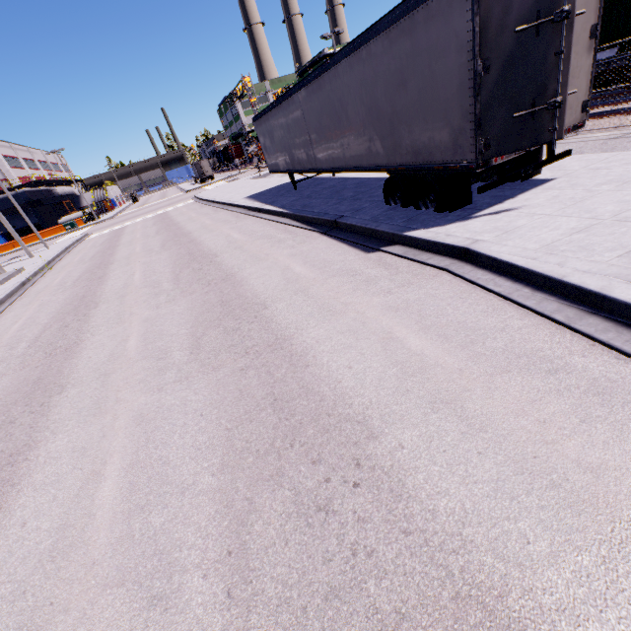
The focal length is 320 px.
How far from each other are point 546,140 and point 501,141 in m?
0.72

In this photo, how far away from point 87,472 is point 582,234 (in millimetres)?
7052

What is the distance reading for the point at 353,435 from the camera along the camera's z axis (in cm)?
301

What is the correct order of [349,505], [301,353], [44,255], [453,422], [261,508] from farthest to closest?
1. [44,255]
2. [301,353]
3. [453,422]
4. [261,508]
5. [349,505]

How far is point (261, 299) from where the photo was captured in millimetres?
6344

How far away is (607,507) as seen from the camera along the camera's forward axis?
2.01 m

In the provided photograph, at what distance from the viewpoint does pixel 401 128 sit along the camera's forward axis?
6918mm

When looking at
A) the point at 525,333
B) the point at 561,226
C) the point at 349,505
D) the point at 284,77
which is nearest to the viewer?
the point at 349,505

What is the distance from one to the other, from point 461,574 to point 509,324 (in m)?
2.67

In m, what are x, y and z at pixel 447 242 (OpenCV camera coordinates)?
(2.28, -1.27, 5.46)

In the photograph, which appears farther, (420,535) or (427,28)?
(427,28)

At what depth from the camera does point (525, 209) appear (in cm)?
575

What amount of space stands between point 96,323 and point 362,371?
7398 mm

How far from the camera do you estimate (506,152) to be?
17.9 ft

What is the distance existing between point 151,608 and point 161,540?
47 centimetres

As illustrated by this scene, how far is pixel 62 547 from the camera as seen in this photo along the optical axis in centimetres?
286

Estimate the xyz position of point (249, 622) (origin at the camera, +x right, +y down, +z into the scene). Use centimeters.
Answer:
(-42, 197, 202)

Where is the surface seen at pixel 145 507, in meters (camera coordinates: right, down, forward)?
(-1.61, 1.81, 2.98)

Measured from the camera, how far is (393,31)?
19.7 ft

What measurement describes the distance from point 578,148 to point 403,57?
21.4ft

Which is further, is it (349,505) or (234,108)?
(234,108)

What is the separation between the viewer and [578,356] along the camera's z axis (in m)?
3.04
